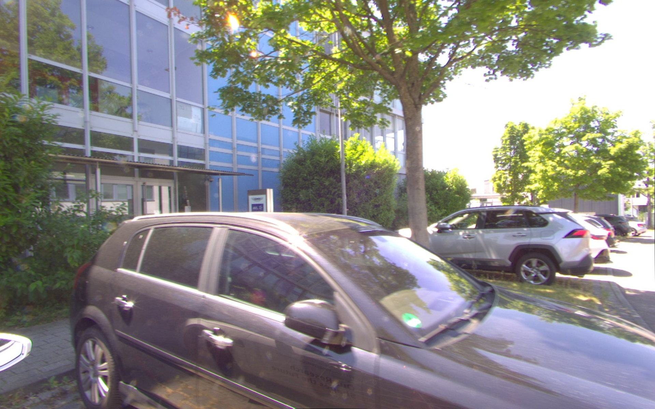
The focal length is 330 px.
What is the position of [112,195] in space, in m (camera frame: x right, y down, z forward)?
(-8.51, -0.59, 13.26)

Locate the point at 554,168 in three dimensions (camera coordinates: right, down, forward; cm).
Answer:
(1403, -254, 2074)

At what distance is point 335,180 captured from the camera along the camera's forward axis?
11033 millimetres

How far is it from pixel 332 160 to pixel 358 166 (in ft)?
3.07

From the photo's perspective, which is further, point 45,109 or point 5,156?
point 45,109

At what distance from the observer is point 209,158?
11.6 m

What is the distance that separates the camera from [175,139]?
1056 centimetres

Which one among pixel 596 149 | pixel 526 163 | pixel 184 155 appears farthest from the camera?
pixel 526 163

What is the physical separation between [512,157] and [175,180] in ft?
80.4

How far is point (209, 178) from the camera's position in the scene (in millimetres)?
11553

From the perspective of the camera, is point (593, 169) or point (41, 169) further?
point (593, 169)

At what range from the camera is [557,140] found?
20.7 meters

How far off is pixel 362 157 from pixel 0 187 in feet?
28.9

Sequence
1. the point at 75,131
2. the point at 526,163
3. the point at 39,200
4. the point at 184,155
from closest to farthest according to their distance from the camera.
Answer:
the point at 39,200, the point at 75,131, the point at 184,155, the point at 526,163

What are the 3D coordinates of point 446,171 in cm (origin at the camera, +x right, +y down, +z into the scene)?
(675, -217, 1909)

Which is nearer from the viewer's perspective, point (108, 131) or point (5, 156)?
point (5, 156)

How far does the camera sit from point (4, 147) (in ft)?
14.0

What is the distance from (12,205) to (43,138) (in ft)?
4.32

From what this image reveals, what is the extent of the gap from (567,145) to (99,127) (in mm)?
25261

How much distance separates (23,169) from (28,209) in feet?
1.72

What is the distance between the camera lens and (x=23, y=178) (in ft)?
14.7

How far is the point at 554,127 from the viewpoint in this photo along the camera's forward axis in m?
20.7

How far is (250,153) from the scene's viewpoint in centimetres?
1315
